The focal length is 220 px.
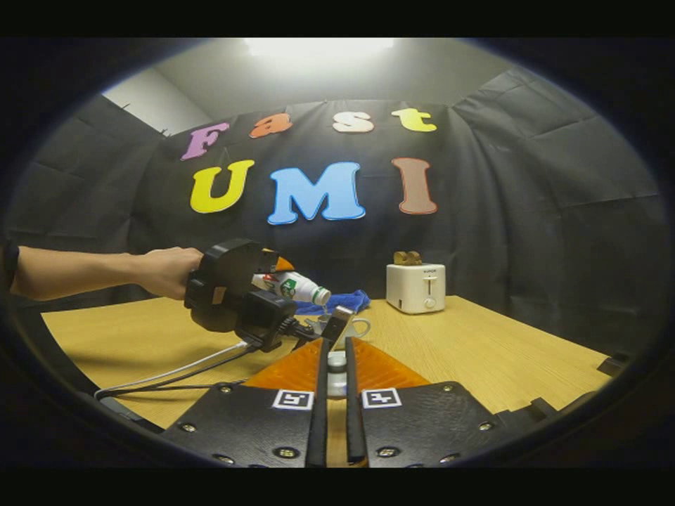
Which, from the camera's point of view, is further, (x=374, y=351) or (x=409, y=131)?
(x=409, y=131)

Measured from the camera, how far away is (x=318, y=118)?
853 mm

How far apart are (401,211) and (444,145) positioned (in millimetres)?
511

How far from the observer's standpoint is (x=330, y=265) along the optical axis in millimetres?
796

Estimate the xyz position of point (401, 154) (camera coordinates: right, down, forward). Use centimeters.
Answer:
(29.0, -49.9, 80.3)

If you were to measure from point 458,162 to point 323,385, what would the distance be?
107.0 cm

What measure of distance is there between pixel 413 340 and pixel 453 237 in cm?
60.9

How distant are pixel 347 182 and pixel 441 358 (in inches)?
29.25

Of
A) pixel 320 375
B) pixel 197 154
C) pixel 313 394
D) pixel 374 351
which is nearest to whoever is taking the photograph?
pixel 313 394

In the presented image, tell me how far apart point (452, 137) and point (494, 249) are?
667 millimetres

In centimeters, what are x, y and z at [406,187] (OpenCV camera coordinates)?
(28.1, -30.7, 79.4)

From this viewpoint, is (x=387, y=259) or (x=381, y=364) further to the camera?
(x=387, y=259)

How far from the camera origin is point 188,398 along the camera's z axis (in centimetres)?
13.3

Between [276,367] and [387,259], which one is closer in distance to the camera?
[276,367]

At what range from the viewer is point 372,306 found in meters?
0.70

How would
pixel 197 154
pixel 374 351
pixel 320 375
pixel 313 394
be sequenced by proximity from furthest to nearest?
pixel 197 154 → pixel 374 351 → pixel 320 375 → pixel 313 394

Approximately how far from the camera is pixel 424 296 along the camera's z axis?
543 millimetres

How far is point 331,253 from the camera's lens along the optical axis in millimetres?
795

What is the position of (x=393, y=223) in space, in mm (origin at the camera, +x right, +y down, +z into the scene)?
(215, -132, 793)

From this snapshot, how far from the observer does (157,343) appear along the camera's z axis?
261 mm

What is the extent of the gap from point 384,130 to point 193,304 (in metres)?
1.04

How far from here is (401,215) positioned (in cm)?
79.3

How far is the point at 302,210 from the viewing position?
79.4 centimetres
